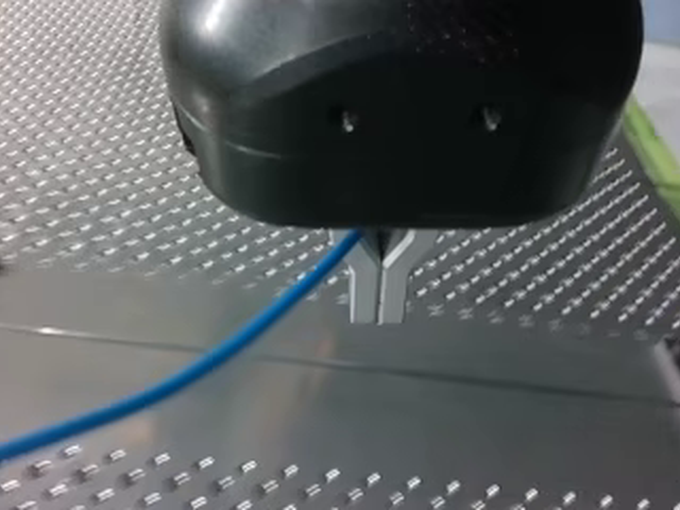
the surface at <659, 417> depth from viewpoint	15 inches
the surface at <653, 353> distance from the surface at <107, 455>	13 inches
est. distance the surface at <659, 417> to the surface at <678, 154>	15 inches
